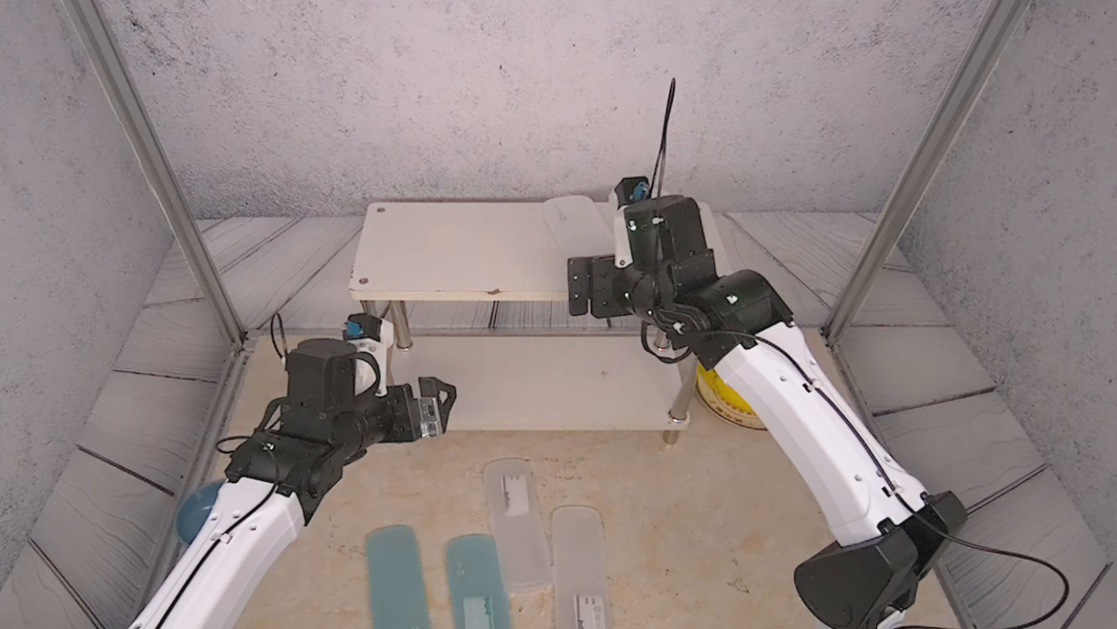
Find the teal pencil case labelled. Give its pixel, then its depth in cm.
(481, 603), 87.6 cm
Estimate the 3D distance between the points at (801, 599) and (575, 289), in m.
0.376
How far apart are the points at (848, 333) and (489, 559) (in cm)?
83.9
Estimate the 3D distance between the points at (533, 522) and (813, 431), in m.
0.537
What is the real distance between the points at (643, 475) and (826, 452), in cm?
54.5
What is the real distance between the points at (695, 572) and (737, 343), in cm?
51.7
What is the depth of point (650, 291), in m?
0.611
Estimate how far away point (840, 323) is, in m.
1.230
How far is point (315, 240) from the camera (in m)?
1.118
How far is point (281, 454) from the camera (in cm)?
55.4
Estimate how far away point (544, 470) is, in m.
1.035
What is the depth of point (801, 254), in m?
1.146
